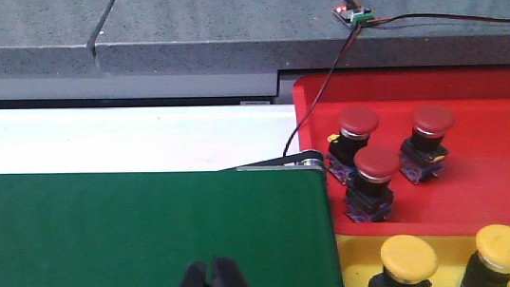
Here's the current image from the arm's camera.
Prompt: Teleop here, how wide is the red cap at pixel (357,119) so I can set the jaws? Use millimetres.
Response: Approximately 36mm.

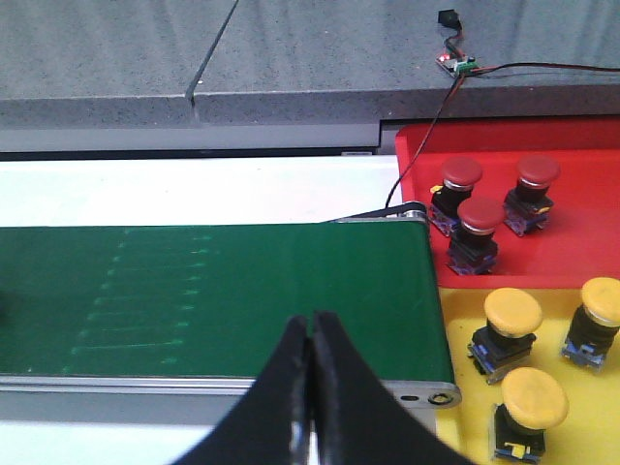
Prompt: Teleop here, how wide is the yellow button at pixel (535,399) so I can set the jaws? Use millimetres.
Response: Approximately 35mm.

